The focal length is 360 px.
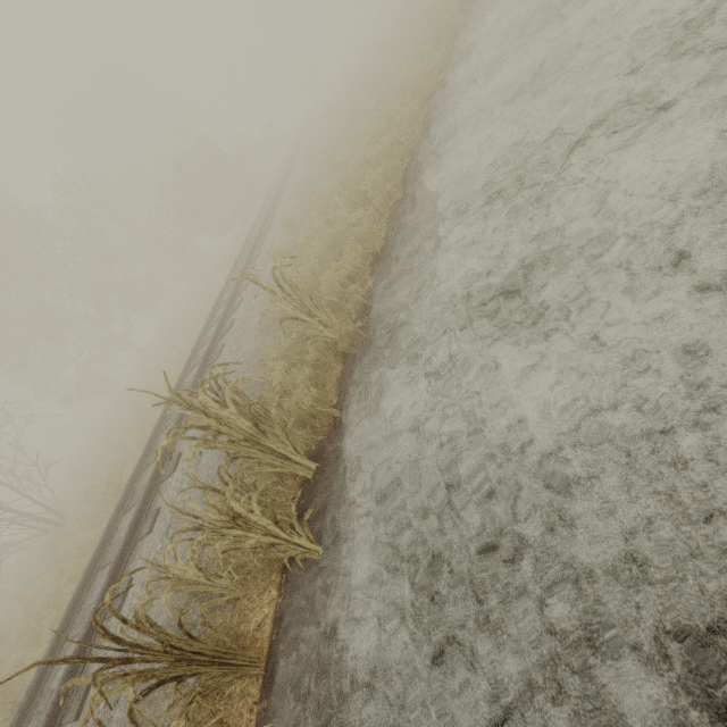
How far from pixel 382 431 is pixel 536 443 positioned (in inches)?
66.4

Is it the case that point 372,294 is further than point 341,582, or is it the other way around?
point 372,294

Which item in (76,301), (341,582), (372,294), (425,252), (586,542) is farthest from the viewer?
(76,301)

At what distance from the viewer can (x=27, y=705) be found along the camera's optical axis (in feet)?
16.3

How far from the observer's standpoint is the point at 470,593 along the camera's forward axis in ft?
8.19

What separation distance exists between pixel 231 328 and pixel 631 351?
8279mm

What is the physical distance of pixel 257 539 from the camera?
3143 millimetres

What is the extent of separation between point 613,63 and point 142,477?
410 inches

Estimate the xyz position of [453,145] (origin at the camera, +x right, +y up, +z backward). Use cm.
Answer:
(168, 405, -677)

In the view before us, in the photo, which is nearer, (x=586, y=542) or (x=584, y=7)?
(x=586, y=542)

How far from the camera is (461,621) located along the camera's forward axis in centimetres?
245

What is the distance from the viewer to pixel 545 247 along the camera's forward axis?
3.73 m

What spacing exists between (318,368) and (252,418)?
1.70 metres

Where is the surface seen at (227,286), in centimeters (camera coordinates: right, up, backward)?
(-487, 275, -1303)

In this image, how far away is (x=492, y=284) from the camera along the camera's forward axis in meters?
4.02

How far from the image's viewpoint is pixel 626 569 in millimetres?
2004

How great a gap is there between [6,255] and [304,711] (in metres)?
28.1

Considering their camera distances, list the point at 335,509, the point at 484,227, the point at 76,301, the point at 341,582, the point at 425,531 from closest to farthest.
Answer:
the point at 425,531 < the point at 341,582 < the point at 335,509 < the point at 484,227 < the point at 76,301

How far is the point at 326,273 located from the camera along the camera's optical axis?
6.43m

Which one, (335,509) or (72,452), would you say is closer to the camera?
(335,509)

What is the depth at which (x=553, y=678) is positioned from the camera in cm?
197
